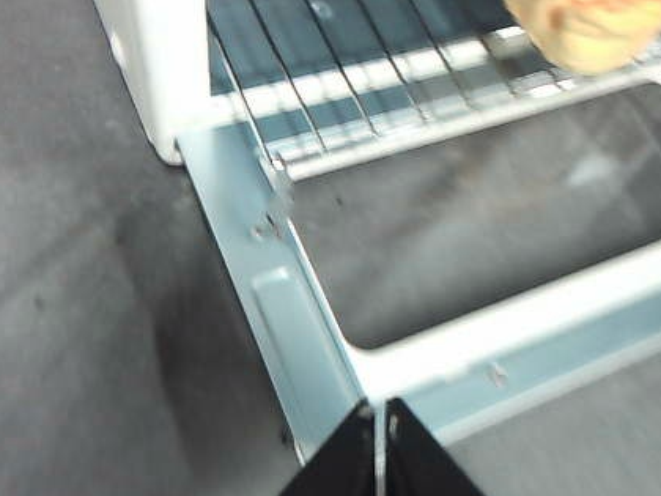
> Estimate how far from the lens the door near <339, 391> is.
0.273 metres.
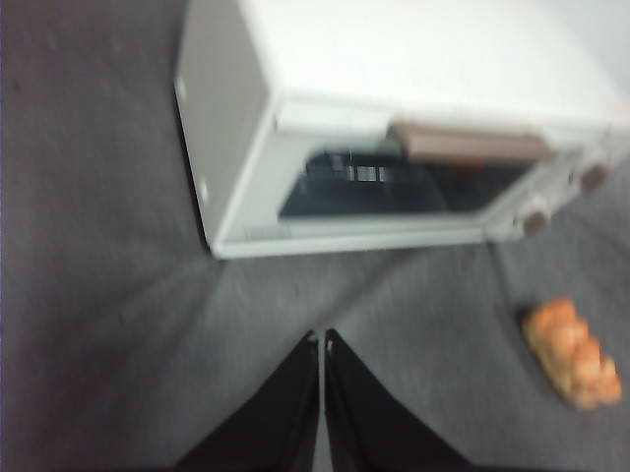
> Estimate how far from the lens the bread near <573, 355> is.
0.432 metres.
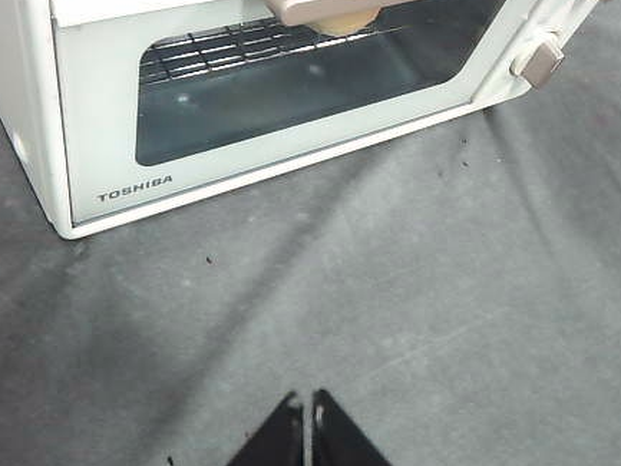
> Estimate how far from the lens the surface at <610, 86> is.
0.599 metres.
